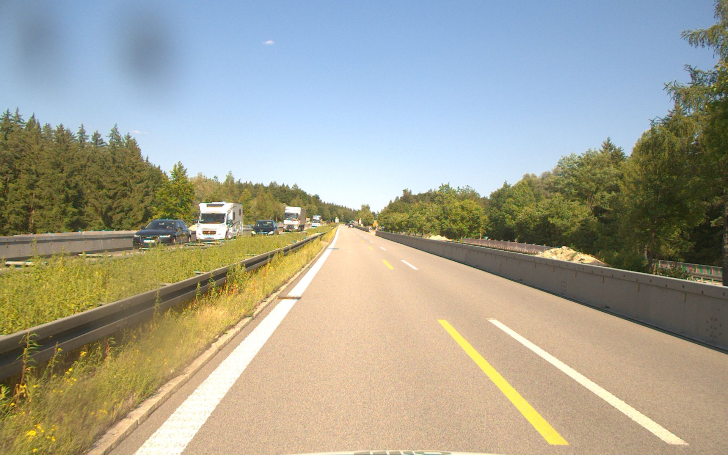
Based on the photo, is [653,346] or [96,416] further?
[653,346]

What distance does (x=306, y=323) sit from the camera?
32.2ft

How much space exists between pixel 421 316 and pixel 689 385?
201 inches

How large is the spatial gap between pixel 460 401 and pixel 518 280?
12657 millimetres

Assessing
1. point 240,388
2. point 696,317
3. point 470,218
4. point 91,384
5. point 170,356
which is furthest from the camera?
point 470,218

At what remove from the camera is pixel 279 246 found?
20.6 metres

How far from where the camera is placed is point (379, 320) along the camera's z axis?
33.2ft

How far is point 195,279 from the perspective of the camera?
884 cm

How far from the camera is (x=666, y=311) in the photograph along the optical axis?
9.60 meters

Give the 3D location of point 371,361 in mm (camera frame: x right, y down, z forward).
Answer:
(16, 1515, 7064)

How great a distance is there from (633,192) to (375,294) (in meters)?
16.9

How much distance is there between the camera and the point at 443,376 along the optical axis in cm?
631

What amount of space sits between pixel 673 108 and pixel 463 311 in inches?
521

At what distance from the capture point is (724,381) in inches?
244

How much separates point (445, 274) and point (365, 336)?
1105 cm

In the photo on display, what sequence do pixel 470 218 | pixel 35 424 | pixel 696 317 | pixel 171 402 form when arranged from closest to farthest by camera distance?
pixel 35 424 → pixel 171 402 → pixel 696 317 → pixel 470 218

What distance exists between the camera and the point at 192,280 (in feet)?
28.7

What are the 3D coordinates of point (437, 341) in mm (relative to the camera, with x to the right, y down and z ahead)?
(913, 1522, 8317)

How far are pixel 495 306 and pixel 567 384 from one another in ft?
19.2

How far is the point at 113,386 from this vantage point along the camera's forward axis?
487 cm

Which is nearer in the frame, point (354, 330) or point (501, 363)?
point (501, 363)

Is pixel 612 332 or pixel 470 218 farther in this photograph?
pixel 470 218

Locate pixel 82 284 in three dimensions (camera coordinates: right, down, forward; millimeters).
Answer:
(-2715, 543, 5775)
